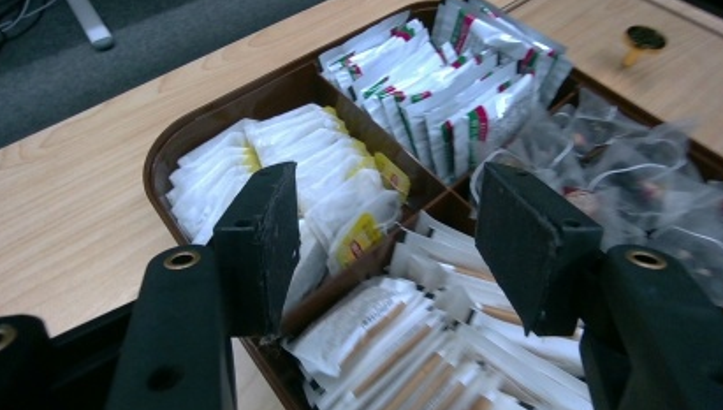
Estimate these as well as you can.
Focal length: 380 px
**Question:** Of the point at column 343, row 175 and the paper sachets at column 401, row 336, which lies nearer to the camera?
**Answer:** The paper sachets at column 401, row 336 is closest.

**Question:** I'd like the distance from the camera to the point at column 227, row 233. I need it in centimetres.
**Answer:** 7.6 centimetres from the camera.

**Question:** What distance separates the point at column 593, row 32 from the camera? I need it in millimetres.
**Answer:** Roughly 367 millimetres.

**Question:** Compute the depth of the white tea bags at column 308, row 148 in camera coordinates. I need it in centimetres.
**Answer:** That's 23.4 centimetres.

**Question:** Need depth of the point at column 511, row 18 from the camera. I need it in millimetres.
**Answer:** Around 249 millimetres.

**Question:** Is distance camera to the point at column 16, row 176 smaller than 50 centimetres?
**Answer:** Yes.

